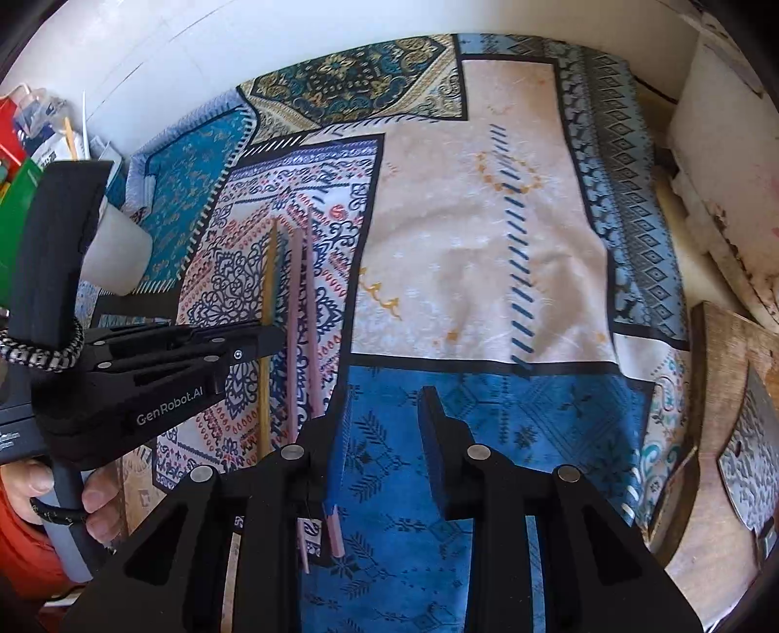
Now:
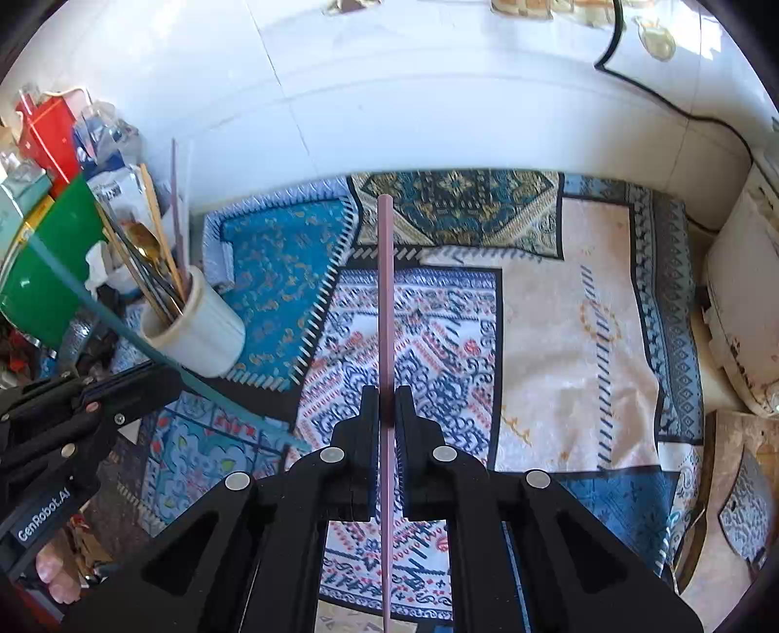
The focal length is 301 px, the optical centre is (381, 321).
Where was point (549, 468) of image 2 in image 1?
[431, 353]
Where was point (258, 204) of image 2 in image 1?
[171, 134]
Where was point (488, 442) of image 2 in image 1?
[341, 314]
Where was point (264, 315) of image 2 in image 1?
[168, 228]
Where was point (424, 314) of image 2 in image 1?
[293, 189]
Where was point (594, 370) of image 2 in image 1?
[501, 227]
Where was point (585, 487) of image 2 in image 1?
[490, 386]
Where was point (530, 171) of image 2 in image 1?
[417, 37]
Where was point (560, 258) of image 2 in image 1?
[464, 119]
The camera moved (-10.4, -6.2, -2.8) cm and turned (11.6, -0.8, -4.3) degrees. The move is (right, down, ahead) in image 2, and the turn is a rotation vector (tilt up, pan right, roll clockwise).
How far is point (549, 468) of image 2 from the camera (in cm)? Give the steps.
Same point in image 1: (431, 353)
Lens distortion: too large to triangulate
Depth ≈ 18.7 cm
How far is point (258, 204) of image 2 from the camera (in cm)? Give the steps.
Same point in image 1: (171, 134)
Lens distortion: too large to triangulate
Depth ≈ 35.9 cm
